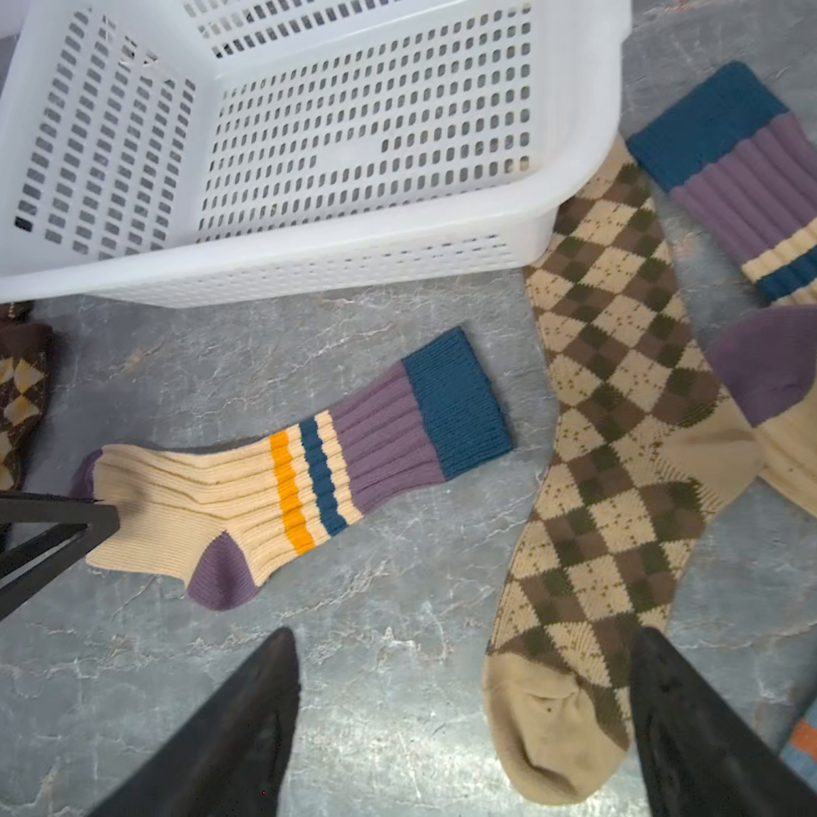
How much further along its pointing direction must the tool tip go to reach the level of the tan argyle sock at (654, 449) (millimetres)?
Along where the gripper points, the separation between its tips and the tan argyle sock at (654, 449) is 122 millimetres.

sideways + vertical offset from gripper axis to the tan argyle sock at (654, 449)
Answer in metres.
The alignment correction needed for the tan argyle sock at (654, 449) in the gripper's own frame is 0.090 metres to the right and 0.029 metres down.

